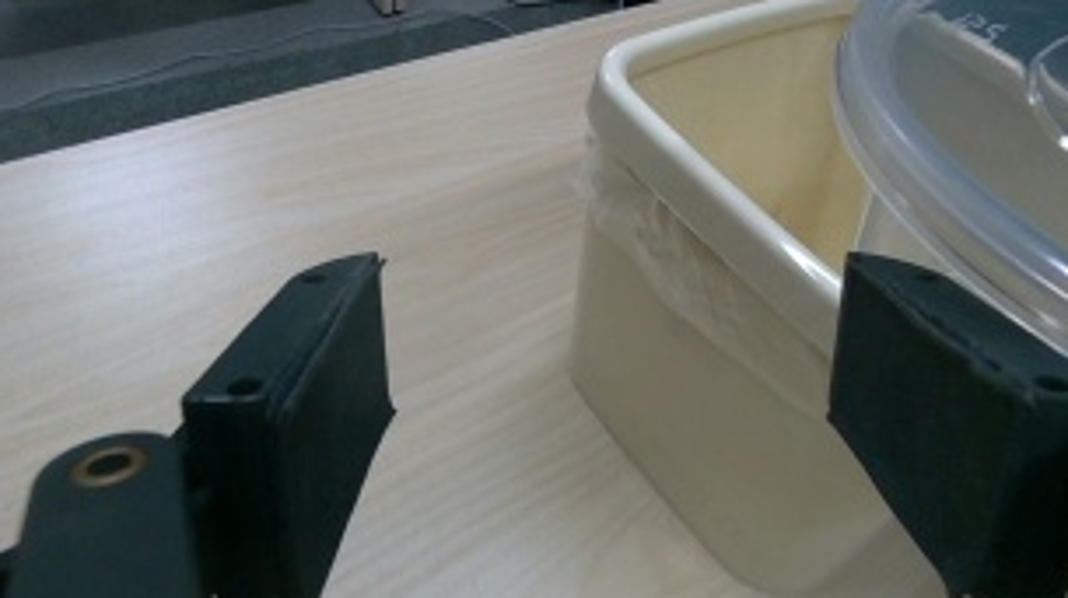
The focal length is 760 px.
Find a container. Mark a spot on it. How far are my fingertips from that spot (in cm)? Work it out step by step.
Where the fingertips would meet: pixel (621, 306), depth ≈ 11.4 cm
Container: pixel (730, 194), depth ≈ 20.4 cm
Ahead = object depth - fingertip depth = 20.4 - 11.4 = 9.0 cm
Right of the fingertips ≈ 3.7 cm
Down from the fingertips ≈ -2.4 cm
Distance = √(ahead² + right² + down²) = √(9.0² + 3.7² + (-2.4)²) = 10.0 cm
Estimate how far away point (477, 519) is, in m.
0.288
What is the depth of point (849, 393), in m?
0.097
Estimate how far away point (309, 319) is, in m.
0.081
